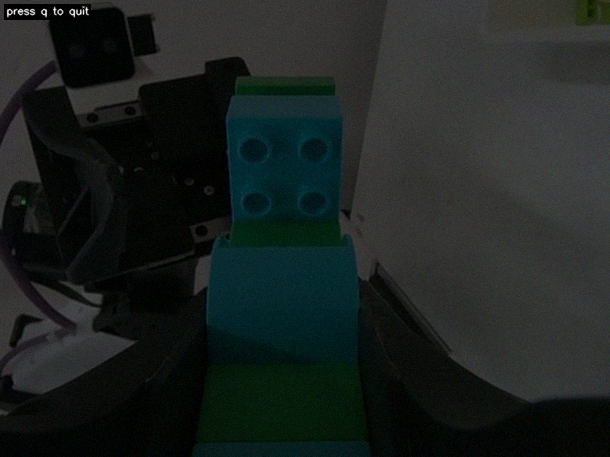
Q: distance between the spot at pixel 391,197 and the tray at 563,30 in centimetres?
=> ~37.6 cm
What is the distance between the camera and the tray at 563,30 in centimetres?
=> ~25.3 cm
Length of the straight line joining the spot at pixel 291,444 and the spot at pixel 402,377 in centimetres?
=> ~3.2 cm
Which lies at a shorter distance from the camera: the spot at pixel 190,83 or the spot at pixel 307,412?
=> The spot at pixel 307,412
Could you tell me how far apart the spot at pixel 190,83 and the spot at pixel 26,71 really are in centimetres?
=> ~47.8 cm
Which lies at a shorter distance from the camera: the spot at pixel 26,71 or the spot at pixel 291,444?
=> The spot at pixel 291,444
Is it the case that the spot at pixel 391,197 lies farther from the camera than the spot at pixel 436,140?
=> Yes
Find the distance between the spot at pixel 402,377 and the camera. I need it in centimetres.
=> ~8.4 cm
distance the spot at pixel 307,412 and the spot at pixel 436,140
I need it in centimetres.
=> ~44.2 cm
